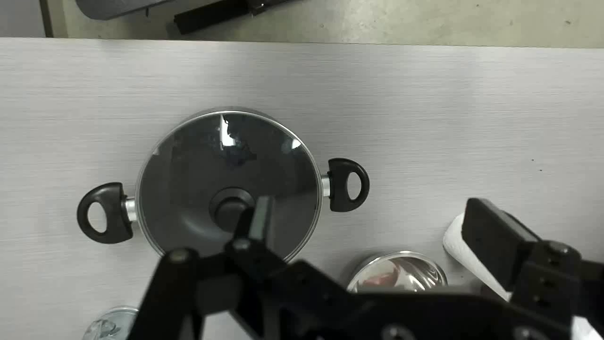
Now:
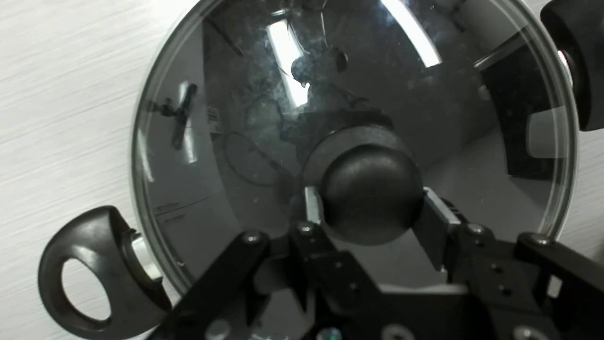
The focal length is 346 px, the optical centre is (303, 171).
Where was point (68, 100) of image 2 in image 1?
[97, 106]
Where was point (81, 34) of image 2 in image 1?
[119, 75]
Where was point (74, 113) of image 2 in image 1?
[98, 114]
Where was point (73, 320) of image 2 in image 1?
[90, 231]
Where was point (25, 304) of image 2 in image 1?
[23, 210]
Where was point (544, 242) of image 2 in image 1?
on the gripper
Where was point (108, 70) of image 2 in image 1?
[128, 99]
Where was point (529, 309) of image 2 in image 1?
on the gripper
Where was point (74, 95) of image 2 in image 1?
[102, 105]
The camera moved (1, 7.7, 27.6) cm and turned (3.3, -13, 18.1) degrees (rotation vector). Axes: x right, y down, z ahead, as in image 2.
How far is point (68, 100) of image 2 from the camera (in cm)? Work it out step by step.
In image 1: (97, 106)
Lens distortion: small
Corrected for the turn = (97, 106) rotated by (-3.3, 13, -18.1) degrees = (186, 180)
Shift in x = 186 - 68 = 118 px
Pixels from centre = 186 - 303 = -117 px
Depth = (focal length * move right - pixels from centre * move ahead) / shift = (346 * 1 - (-117) * 27.6) / 118 = (346 - (-3229.2)) / 118 = 3575.2 / 118 = 30.3 cm
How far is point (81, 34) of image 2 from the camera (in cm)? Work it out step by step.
In image 1: (119, 75)
Lens distortion: small
Corrected for the turn = (119, 75) rotated by (-3.3, 13, -18.1) degrees = (195, 148)
Shift in x = 195 - 81 = 114 px
Pixels from centre = 195 - 303 = -108 px
Depth = (focal length * move right - pixels from centre * move ahead) / shift = (346 * 1 - (-108) * 27.6) / 114 = (346 - (-2980.8)) / 114 = 3326.8 / 114 = 29.2 cm
